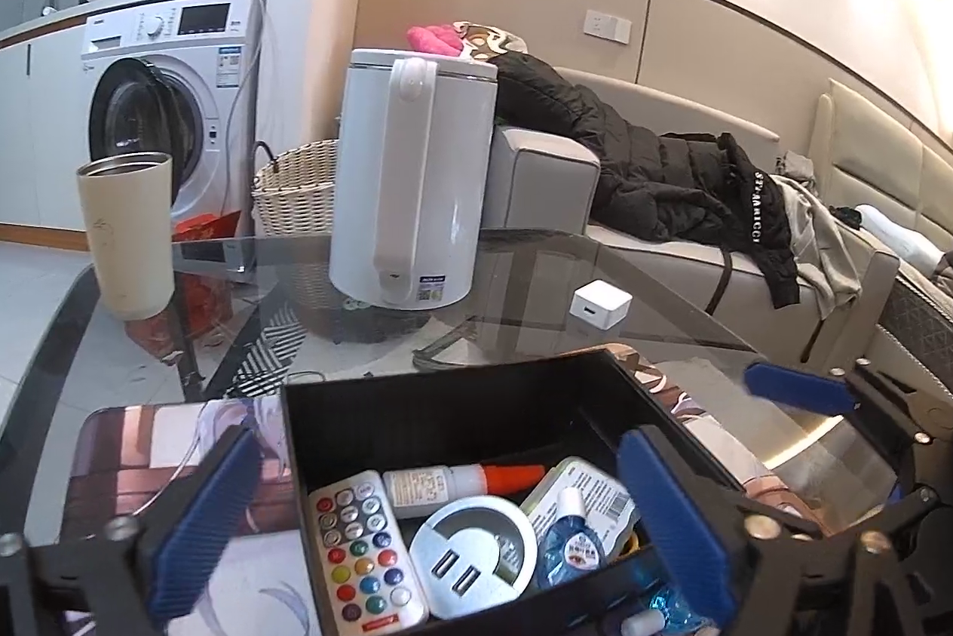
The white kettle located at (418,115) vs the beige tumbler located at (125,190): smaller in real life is the beige tumbler.
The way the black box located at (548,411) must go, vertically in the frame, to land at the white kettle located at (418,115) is up.
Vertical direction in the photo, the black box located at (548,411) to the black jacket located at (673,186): up.
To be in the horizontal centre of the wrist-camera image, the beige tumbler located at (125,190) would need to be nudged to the right.
